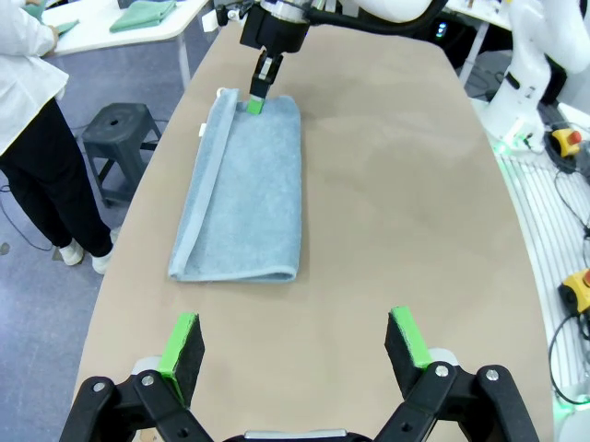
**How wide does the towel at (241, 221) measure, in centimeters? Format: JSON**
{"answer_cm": 15.7}

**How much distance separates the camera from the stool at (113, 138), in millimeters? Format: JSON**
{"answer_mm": 1169}

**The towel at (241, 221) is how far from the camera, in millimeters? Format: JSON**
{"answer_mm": 431}

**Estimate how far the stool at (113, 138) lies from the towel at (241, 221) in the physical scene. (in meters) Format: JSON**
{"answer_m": 1.041}

